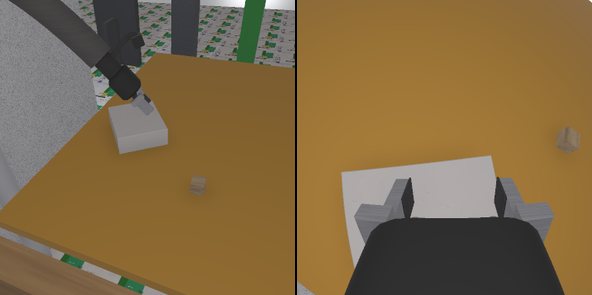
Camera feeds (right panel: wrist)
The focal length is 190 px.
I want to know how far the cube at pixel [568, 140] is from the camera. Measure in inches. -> 10 inches
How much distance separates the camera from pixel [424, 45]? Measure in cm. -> 29 centimeters
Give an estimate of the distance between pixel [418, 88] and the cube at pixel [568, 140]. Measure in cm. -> 23 centimeters
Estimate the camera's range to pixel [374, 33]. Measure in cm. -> 28 centimeters
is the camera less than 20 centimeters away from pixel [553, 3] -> no
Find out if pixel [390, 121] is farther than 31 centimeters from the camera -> no
